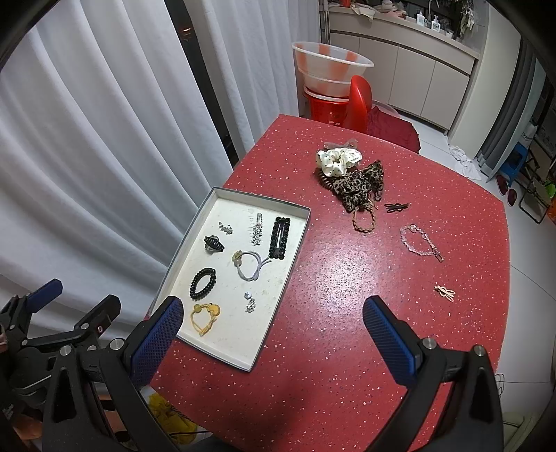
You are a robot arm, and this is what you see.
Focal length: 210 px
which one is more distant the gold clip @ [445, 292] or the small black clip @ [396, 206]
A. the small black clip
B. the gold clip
A. the small black clip
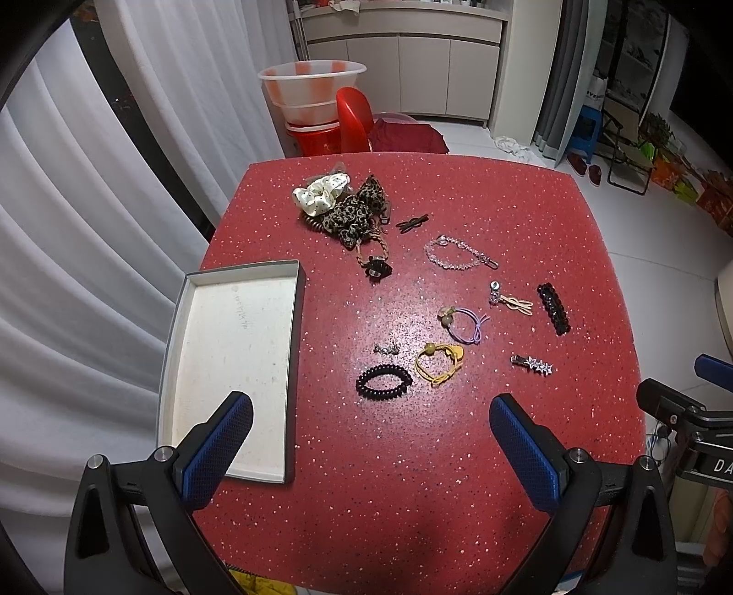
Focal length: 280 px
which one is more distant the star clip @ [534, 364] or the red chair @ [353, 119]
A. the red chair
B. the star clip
A. the red chair
